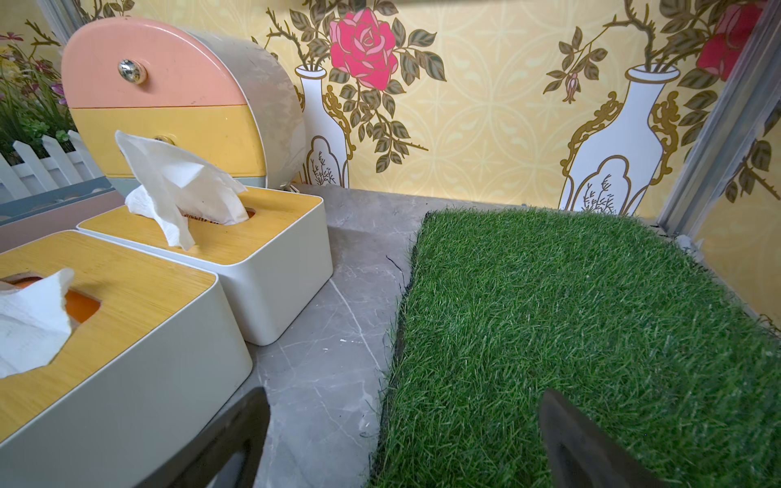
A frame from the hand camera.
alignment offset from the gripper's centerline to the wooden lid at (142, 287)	0.186 m left and 0.025 m down
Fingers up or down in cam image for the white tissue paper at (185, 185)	Up
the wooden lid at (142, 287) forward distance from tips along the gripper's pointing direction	0.099 m
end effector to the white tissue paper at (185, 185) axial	0.150 m
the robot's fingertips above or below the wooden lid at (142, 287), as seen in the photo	Below
